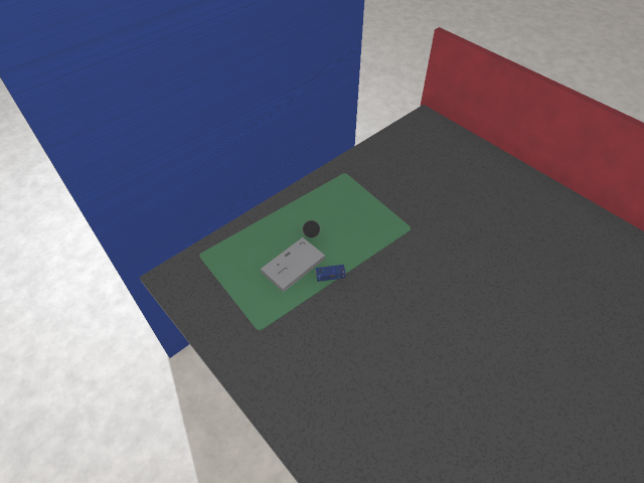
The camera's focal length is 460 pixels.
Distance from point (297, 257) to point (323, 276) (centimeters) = 8.2
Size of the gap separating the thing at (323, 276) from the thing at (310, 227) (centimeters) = 9.1
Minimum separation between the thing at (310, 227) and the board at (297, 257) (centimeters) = 0.7
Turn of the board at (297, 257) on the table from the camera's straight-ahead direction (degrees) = 45
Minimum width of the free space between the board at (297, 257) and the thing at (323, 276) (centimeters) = 1.3
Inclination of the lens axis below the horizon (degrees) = 51
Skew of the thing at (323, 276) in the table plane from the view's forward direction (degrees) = 81
